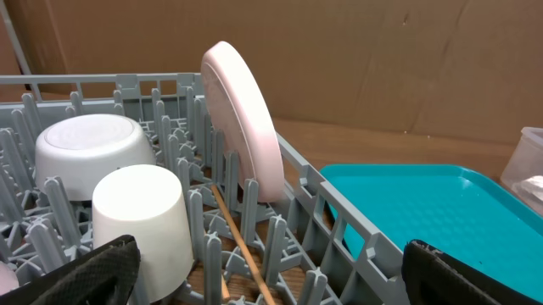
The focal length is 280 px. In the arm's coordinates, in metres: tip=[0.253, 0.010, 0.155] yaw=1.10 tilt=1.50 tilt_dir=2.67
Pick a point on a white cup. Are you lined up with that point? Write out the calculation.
White cup: at (138, 202)
Where the gripper would land if it went straight down: below the picture
Error right in the picture: about -0.077 m
Error up in the picture: about 0.065 m
Picture right, in the arm's axes = (cos(yaw), sin(yaw)) = (cos(1.10), sin(1.10)) = (0.454, 0.891)
Picture up, in the arm's axes = (-sin(yaw), cos(yaw)) = (-0.891, 0.454)
Move = error right * picture right + error up * picture up = -0.077 * (0.454, 0.891) + 0.065 * (-0.891, 0.454) = (-0.093, -0.039) m
Target = tip + move = (0.253, 0.010) + (-0.093, -0.039) = (0.160, -0.029) m
Length of the move = sqrt((-0.093)^2 + (-0.039)^2) = 0.101 m
Lined up (within 0.02 m)? 0.101 >= 0.02, so no
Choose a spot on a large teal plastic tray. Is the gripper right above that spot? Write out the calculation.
Large teal plastic tray: at (436, 203)
Where the gripper would land if it went straight down: below the picture
Error right in the picture: about 0.259 m
Error up in the picture: about 0.243 m
Picture right, in the arm's axes = (cos(yaw), sin(yaw)) = (cos(1.10), sin(1.10)) = (0.454, 0.891)
Picture up, in the arm's axes = (-sin(yaw), cos(yaw)) = (-0.891, 0.454)
Move = error right * picture right + error up * picture up = 0.259 * (0.454, 0.891) + 0.243 * (-0.891, 0.454) = (-0.099, 0.341) m
Target = tip + move = (0.253, 0.010) + (-0.099, 0.341) = (0.154, 0.351) m
Length of the move = sqrt((-0.099)^2 + 0.341^2) = 0.355 m
Lined up (within 0.02 m)? 0.355 >= 0.02, so no
